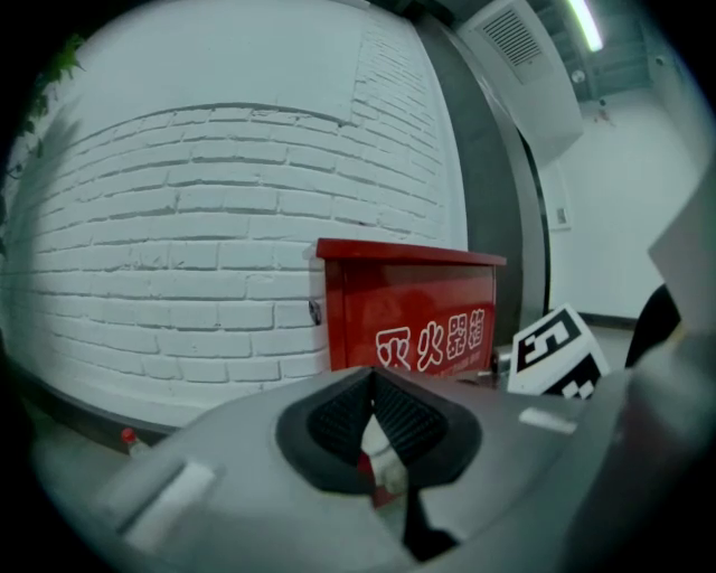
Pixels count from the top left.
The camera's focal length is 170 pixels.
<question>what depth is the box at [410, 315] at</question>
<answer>Roughly 19.9 centimeters from the viewpoint.</answer>
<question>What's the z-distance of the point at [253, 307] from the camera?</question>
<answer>Roughly 32.6 centimeters from the viewpoint.</answer>
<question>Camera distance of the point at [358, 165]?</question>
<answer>It's 40.5 centimeters away.</answer>
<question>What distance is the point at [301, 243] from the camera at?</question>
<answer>It's 36.2 centimeters away.</answer>
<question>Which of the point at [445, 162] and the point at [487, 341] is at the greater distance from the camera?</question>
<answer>It's the point at [445, 162].</answer>
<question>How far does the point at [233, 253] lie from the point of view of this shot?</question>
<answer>The depth is 30.2 centimeters.</answer>
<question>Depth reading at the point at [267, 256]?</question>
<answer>Roughly 33.4 centimeters from the viewpoint.</answer>
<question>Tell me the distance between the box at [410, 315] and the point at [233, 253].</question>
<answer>roughly 36.1 centimeters</answer>
